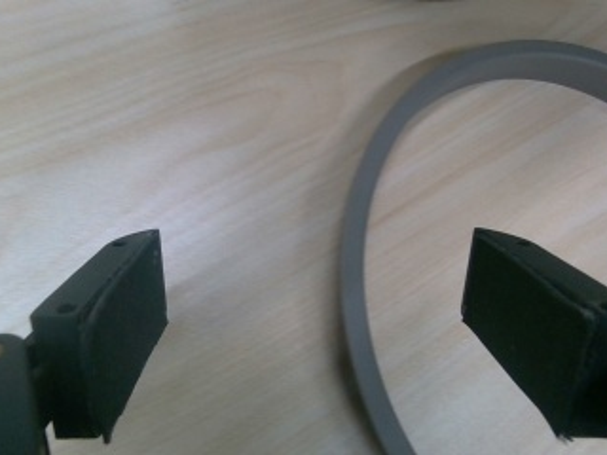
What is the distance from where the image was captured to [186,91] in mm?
144

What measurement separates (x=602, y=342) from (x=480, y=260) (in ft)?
0.103

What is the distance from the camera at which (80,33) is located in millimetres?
139

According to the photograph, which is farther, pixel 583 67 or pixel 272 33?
pixel 583 67

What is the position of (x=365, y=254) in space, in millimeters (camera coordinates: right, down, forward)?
(22, 10, 148)

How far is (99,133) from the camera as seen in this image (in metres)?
0.132

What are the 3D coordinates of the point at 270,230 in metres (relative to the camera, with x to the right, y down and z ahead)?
(-0.012, 0.001, 0.141)

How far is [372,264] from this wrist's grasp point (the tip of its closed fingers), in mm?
42

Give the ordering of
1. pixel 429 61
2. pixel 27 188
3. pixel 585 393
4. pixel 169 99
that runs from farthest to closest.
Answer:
pixel 429 61 → pixel 169 99 → pixel 27 188 → pixel 585 393

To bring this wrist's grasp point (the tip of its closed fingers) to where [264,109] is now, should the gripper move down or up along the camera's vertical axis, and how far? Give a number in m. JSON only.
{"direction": "up", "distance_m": 0.051}

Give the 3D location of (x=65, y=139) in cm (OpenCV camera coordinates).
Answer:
(-7.8, -2.9, 12.8)

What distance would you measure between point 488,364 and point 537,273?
0.279ft

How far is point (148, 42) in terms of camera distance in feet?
0.476

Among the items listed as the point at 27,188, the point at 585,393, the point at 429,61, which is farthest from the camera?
the point at 429,61

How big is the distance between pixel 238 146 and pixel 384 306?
7.6 centimetres

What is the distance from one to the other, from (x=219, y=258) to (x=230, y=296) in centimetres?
1.3

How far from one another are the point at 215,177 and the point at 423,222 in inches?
3.12

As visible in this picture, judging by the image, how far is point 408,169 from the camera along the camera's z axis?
162 millimetres

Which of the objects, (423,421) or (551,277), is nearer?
(551,277)

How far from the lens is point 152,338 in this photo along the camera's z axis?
91 mm

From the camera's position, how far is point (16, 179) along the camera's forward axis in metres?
0.121

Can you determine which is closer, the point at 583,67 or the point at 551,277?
the point at 551,277

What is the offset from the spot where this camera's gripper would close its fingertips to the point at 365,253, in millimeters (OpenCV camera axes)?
(20, 2, 35)

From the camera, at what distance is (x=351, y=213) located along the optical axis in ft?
0.480

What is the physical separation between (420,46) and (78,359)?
0.175 m

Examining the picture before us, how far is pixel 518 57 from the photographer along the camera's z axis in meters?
0.180

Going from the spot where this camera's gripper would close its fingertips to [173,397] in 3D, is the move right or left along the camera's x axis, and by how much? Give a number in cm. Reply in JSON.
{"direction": "left", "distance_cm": 4.0}
